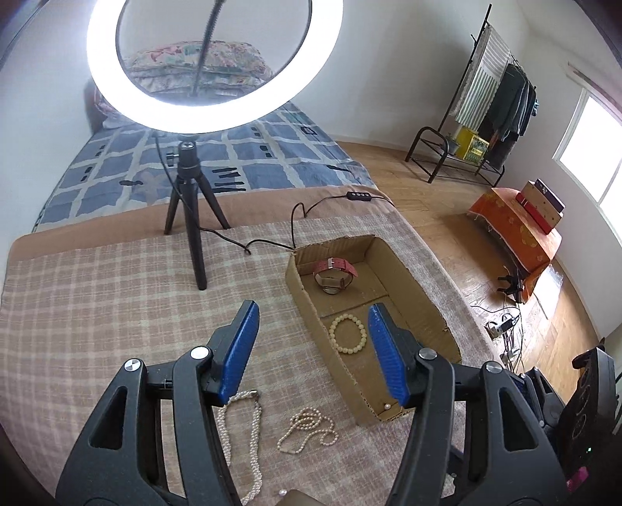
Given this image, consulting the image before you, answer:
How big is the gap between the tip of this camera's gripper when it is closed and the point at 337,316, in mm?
225

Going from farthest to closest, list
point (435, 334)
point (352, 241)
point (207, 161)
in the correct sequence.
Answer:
1. point (207, 161)
2. point (352, 241)
3. point (435, 334)

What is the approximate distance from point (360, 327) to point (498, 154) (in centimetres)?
244.9

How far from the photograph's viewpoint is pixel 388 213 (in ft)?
1.822

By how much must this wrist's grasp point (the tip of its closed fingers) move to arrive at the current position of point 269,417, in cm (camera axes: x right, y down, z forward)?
(-4.9, 16.6, 9.4)

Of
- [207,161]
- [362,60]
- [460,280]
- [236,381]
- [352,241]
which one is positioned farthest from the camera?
[362,60]

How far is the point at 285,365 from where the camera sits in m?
0.276

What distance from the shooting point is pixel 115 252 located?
0.997 ft

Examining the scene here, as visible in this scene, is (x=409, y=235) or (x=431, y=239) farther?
(x=431, y=239)

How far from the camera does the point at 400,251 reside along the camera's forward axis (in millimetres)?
481

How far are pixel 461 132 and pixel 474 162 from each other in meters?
0.341

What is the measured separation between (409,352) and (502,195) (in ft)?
5.877

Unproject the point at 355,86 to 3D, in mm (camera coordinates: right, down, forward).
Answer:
(305, -1116, 1404)

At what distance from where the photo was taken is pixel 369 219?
528 millimetres

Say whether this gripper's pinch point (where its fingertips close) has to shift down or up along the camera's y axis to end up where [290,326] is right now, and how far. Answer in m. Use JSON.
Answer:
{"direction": "down", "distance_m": 0.076}

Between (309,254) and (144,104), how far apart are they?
29.6cm

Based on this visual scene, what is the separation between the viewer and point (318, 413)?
0.236 metres

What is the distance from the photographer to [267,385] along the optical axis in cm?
25.3

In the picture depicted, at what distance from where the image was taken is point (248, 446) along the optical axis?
0.632 feet

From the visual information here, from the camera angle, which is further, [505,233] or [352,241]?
[505,233]

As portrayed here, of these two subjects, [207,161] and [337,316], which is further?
[207,161]

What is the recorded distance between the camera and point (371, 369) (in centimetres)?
28.9

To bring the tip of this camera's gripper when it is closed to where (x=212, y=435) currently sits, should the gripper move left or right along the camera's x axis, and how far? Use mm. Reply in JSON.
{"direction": "left", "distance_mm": 24}

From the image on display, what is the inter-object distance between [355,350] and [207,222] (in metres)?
0.328

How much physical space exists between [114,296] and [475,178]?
10.217 ft

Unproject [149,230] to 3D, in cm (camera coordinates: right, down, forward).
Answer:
(-29.1, -2.8, 35.7)

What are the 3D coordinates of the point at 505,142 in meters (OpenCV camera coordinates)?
(1.847, -0.984, 1.570)
